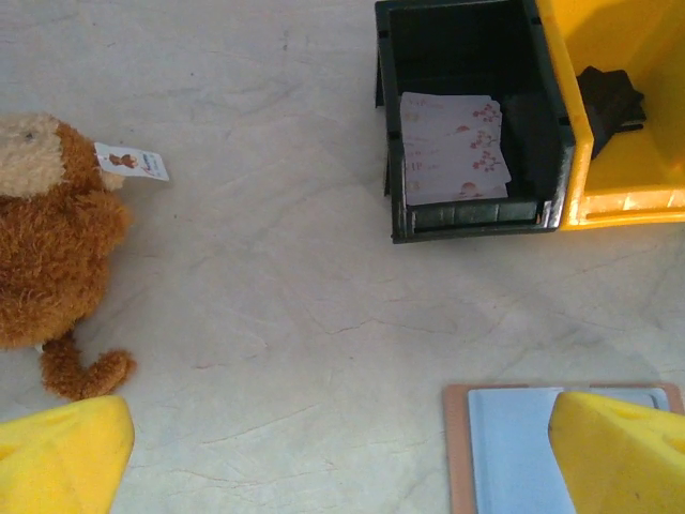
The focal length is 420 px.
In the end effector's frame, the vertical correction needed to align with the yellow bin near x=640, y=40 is 0.083 metres up.
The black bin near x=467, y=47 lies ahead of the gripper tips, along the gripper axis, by 0.320 metres.
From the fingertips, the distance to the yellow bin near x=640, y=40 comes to 0.412 metres.
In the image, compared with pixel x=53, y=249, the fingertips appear lower.
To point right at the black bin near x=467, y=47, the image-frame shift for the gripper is up.
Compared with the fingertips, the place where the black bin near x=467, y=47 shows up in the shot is higher.
